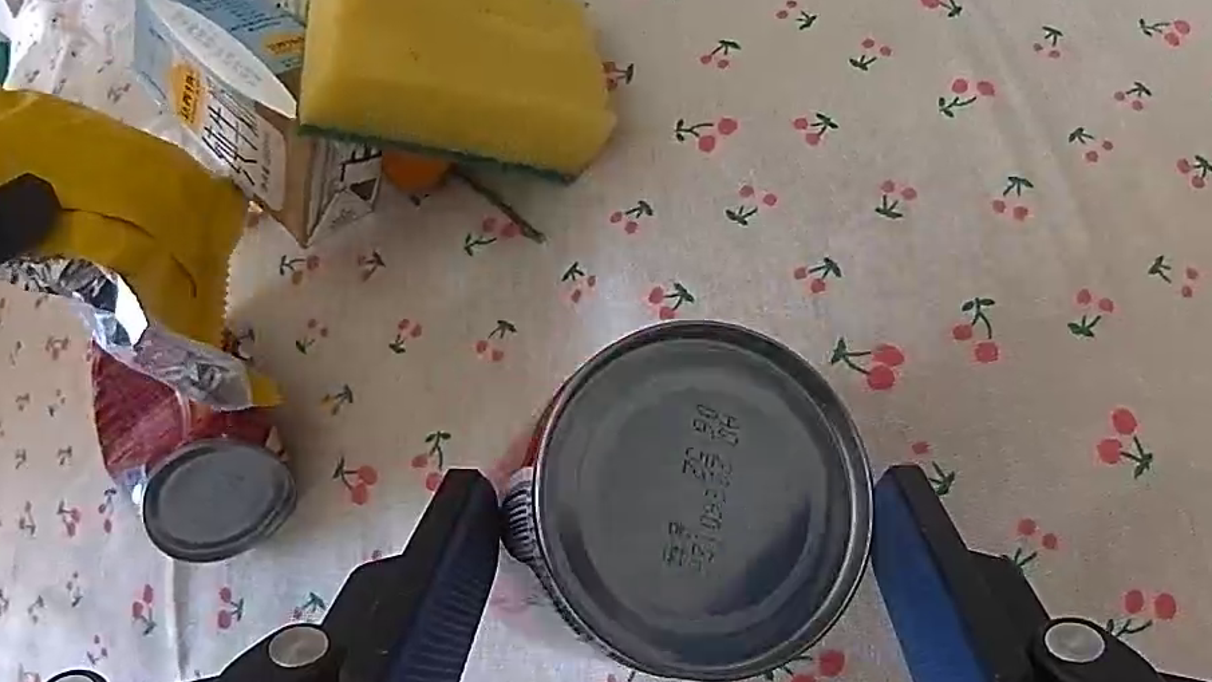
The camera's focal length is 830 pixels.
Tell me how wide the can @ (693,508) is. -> 5.0 cm.
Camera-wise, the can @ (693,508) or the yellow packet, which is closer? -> The can.
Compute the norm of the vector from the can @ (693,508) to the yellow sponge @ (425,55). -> 15.2 cm.
